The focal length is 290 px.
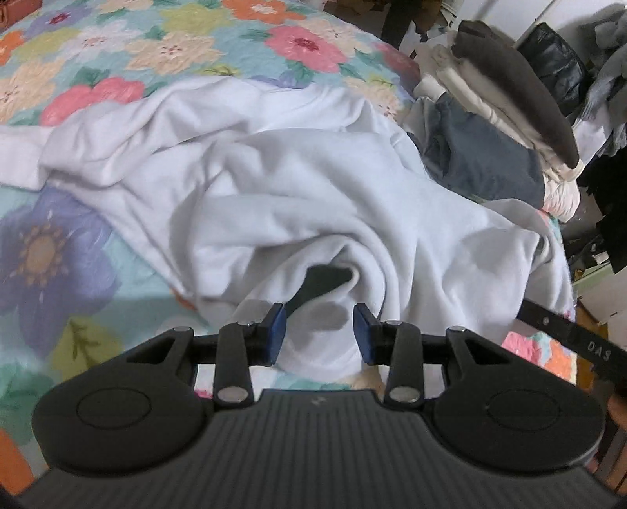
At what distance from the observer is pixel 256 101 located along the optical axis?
22.6 cm

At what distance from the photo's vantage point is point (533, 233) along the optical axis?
8.38 inches

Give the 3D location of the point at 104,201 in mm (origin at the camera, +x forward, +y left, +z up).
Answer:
(187, 172, 34)

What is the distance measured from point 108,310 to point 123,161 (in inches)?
4.31

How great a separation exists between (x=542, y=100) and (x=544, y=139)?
0.283 ft

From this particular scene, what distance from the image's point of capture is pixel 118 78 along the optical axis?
0.26 meters

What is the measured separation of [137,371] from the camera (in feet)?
0.20

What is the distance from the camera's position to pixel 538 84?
15.28 inches

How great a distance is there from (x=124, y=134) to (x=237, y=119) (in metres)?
0.09

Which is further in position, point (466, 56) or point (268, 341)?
point (466, 56)

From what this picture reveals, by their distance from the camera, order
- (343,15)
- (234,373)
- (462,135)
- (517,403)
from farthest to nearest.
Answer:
(343,15) → (462,135) → (234,373) → (517,403)

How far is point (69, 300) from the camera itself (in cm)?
15.6

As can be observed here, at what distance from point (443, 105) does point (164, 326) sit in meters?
0.47

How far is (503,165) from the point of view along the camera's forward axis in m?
0.38

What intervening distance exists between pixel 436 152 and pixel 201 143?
0.30 m

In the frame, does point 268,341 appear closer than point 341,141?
Yes

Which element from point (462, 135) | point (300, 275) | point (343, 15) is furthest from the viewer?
point (343, 15)

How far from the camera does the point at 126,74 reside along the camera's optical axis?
265 millimetres

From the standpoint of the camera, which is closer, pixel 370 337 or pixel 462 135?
pixel 370 337

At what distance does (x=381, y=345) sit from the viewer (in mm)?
103

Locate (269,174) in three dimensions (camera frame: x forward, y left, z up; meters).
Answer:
(0.196, 0.034, 0.048)

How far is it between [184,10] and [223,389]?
2.059 ft

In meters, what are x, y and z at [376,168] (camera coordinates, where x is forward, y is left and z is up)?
(0.200, -0.041, 0.053)
